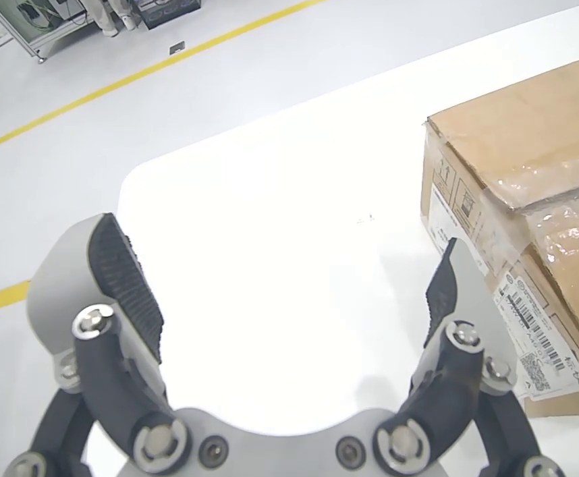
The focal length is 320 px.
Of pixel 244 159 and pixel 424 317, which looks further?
pixel 244 159

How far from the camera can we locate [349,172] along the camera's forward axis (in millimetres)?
476

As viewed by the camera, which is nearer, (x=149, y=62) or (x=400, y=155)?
(x=400, y=155)

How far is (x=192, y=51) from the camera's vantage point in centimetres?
197.3

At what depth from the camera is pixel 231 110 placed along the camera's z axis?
158.7cm

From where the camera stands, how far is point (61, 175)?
1730 millimetres

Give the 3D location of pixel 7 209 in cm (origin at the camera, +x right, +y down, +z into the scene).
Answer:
(-159.6, -16.1, 172.8)

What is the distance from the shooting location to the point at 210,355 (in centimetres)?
40.2

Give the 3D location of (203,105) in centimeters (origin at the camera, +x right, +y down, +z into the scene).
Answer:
(-45.7, -70.6, 166.9)

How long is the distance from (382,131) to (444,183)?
240mm

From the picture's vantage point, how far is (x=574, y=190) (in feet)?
0.691

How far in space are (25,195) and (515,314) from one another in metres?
2.270

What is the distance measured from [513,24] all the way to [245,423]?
1858 millimetres

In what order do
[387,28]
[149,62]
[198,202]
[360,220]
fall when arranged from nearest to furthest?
[360,220] < [198,202] < [387,28] < [149,62]

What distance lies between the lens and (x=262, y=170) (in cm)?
52.4

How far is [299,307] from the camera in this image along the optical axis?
40.1 centimetres

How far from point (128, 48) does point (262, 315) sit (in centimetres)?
264.2

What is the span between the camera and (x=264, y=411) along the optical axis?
356mm

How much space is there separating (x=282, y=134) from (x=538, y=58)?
42.6cm

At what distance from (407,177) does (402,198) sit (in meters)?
0.035

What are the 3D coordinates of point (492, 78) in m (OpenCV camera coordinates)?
(0.318, -0.250, 0.484)

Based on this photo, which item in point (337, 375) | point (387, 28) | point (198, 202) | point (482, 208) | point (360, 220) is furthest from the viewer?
point (387, 28)

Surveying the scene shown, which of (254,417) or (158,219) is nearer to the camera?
(254,417)
